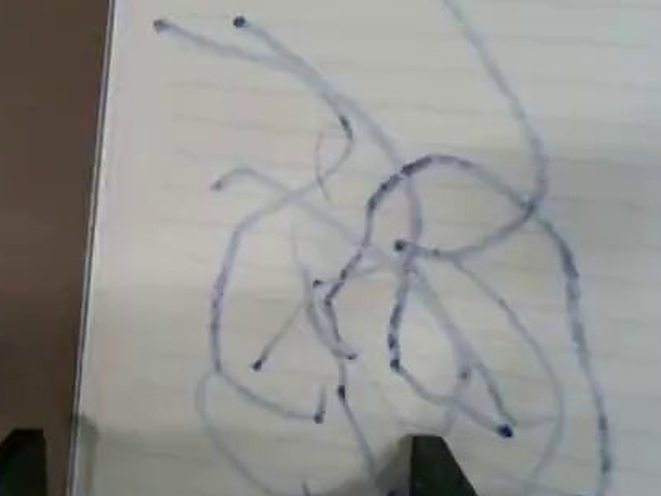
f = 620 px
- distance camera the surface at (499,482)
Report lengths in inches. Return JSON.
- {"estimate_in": 5.7}
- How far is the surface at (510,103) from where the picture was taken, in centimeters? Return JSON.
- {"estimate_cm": 13.8}
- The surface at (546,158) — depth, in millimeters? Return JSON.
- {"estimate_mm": 139}
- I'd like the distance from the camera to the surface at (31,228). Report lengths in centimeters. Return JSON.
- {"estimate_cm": 14.8}
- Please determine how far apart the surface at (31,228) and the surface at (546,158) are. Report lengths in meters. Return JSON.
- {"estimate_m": 0.122}
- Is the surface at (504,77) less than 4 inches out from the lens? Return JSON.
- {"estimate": false}
